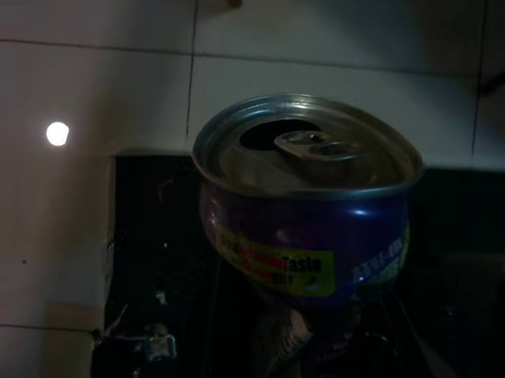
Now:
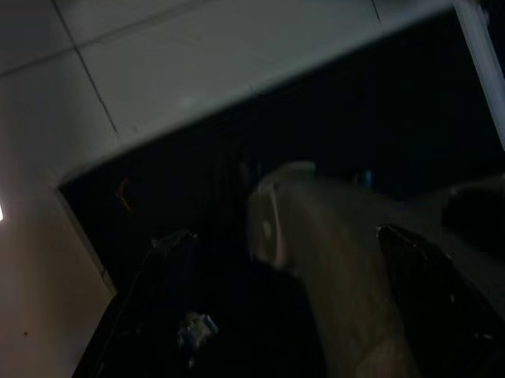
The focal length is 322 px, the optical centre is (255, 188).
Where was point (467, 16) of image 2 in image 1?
out of view
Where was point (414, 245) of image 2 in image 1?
on the gripper
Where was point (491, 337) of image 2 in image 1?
on the gripper
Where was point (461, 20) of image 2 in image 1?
out of view
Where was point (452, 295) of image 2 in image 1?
on the gripper
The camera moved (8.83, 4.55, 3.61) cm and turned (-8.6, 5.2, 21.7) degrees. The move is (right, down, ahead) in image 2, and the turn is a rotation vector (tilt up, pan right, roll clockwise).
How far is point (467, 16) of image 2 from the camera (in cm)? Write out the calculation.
In image 1: out of view, so can't triangulate
Depth: about 61.1 cm
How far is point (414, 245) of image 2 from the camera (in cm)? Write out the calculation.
In image 1: it moves with the camera, so can't triangulate
Depth: about 9.0 cm
